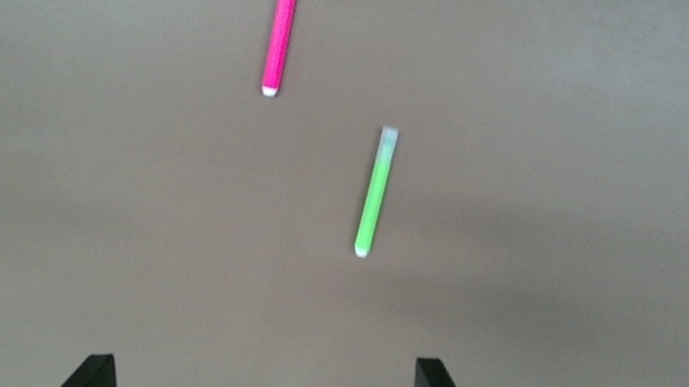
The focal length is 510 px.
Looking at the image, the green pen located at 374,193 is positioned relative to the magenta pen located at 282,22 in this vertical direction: down.
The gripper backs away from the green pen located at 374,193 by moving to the left.
